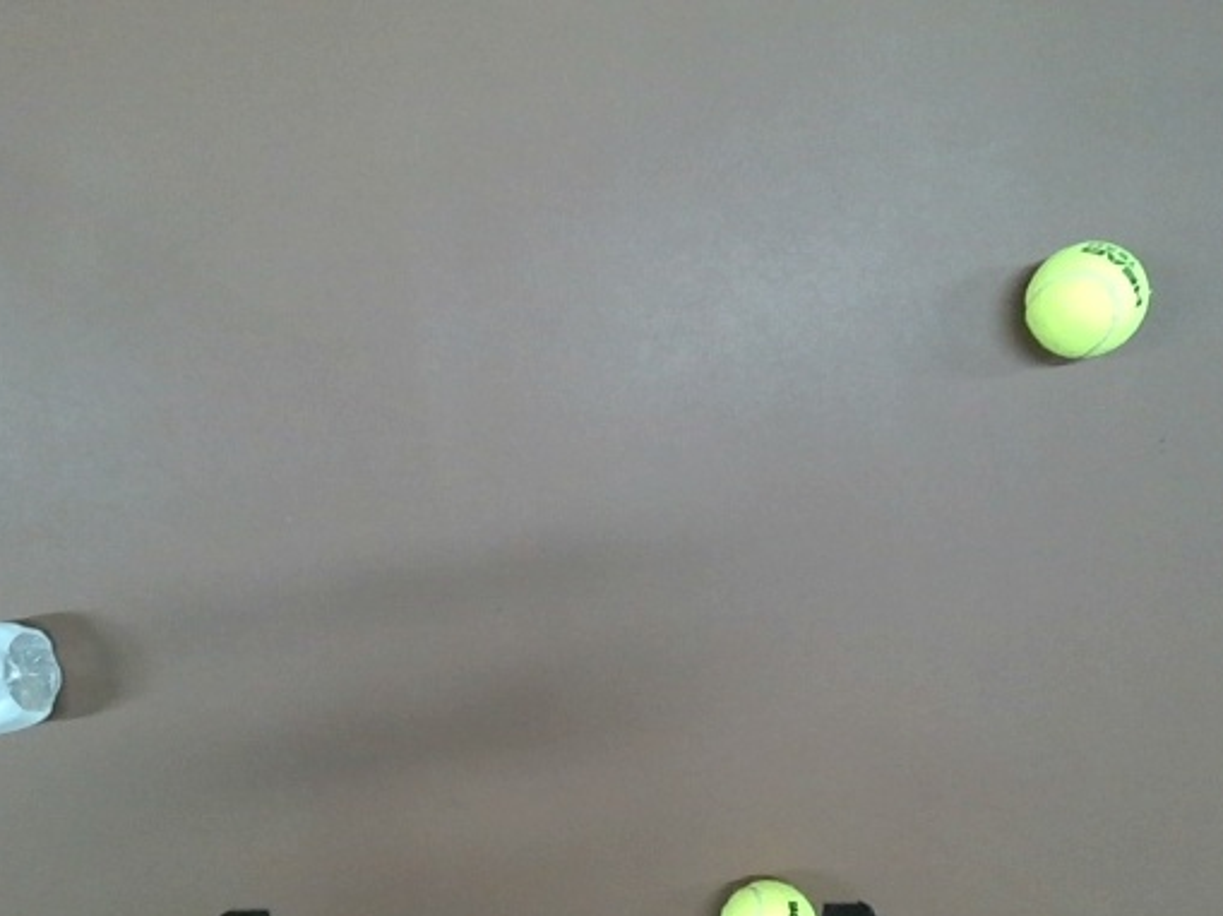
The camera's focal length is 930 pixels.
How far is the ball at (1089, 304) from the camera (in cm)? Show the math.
Real size ≈ 6.6 cm
Edge pixels: (1062, 250), (1111, 349)
Size in the image = sqrt((1111 - 1062)^2 + (349 - 250)^2) = 110 px
Distance = focal length * real size / size in the image = 930 * 6.6 / 110 = 55.8 cm
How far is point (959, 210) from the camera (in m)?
0.577
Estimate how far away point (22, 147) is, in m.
0.586
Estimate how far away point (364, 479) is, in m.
0.620
